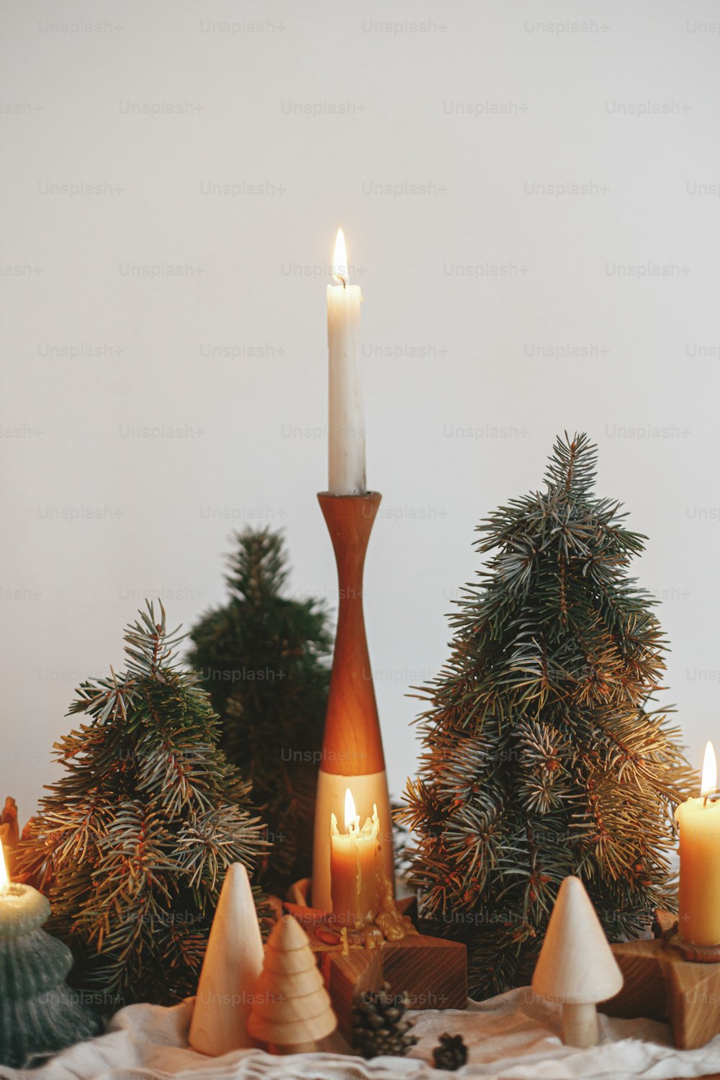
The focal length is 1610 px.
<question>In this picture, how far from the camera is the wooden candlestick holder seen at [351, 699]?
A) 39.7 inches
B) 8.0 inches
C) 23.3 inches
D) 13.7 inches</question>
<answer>A)</answer>
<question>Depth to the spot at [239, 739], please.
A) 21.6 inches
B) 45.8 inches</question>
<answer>B)</answer>
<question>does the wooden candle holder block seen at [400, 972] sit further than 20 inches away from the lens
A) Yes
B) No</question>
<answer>A)</answer>
